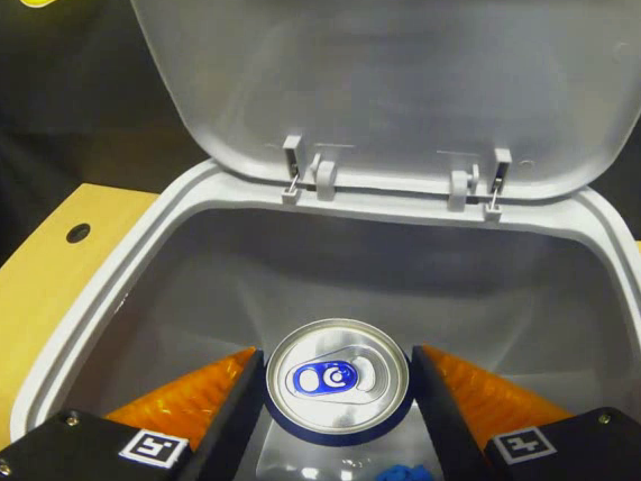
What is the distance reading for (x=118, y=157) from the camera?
0.552 meters

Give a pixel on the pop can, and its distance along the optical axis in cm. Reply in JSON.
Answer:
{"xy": [337, 381], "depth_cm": 13.4}

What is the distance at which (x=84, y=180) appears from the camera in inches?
25.56

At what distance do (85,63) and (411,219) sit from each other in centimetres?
52.4

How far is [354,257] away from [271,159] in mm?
77

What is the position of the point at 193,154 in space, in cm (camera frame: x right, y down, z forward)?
(-18.8, -13.9, 49.3)

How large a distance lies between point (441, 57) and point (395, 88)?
22 millimetres

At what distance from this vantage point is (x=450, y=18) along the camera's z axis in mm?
84

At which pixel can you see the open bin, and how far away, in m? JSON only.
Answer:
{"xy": [64, 347], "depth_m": 0.105}

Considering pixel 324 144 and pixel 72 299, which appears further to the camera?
pixel 72 299

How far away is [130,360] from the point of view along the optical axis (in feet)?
0.461

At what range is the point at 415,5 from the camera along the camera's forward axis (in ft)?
0.273

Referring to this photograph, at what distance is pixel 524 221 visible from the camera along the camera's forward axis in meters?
0.135

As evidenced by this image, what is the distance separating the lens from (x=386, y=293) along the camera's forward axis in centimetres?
22.5

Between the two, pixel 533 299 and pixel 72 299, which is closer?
pixel 533 299

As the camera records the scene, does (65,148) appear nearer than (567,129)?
No

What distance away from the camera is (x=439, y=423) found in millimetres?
109

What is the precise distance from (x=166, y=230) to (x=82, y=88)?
475 millimetres

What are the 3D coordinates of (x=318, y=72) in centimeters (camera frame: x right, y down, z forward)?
(-0.1, -6.8, 11.6)
